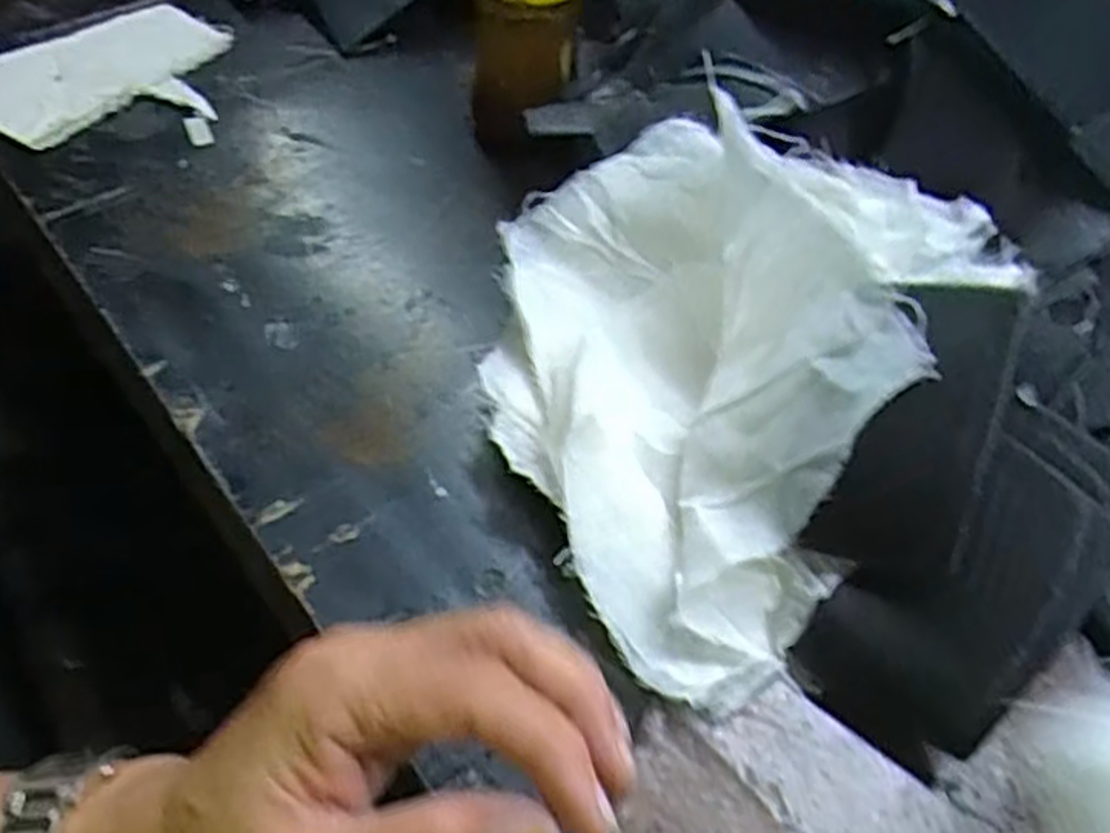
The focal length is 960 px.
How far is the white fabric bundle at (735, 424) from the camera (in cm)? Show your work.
Opposite edges: (968, 198), (649, 689)
Real size: about 24.2 cm
Size in pixels = sqrt((968 - 649)^2 + (689 - 198)^2) = 586 px
Distance from the camera = focal length * real size / size in pixels = 960 * 24.2 / 586 = 39.6 cm
